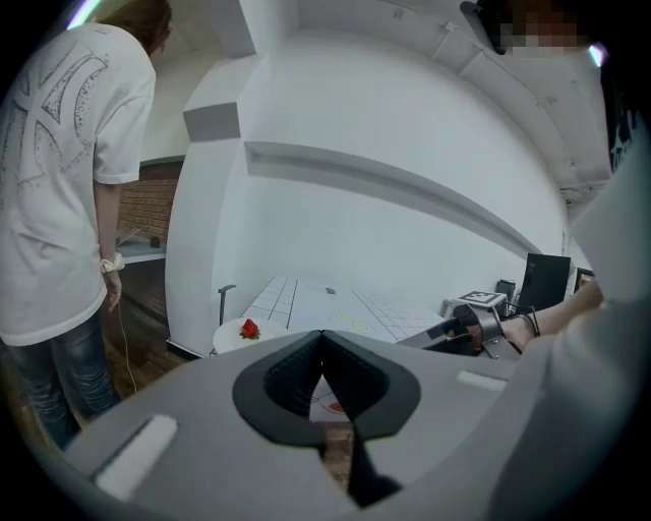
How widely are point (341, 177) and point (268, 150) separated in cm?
45.0

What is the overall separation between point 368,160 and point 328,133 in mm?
251

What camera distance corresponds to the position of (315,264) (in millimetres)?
874

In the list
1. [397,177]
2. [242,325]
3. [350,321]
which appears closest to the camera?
[242,325]

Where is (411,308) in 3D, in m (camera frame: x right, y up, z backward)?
(0.393, -0.229, -0.631)

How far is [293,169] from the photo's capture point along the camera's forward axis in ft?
2.667

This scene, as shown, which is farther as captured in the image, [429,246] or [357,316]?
[429,246]

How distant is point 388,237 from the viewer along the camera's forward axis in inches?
34.38

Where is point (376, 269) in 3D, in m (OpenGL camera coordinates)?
(0.306, -0.061, -0.890)

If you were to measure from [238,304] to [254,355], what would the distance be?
3.257 feet

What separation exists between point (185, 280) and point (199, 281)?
111mm

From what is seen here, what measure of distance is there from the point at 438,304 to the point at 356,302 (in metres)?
0.785

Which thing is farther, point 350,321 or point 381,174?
point 381,174

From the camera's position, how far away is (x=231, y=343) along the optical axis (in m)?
0.218

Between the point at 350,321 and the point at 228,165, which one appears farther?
the point at 228,165

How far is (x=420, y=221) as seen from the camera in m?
0.869

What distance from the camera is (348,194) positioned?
840mm

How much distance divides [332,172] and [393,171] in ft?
1.131

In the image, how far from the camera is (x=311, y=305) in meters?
0.479

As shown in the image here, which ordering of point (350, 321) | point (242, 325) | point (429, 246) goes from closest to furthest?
point (242, 325) < point (350, 321) < point (429, 246)

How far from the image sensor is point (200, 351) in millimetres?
721

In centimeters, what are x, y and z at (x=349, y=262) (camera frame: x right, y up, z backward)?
(13.7, -1.7, -88.0)

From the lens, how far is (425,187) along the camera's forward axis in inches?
31.45
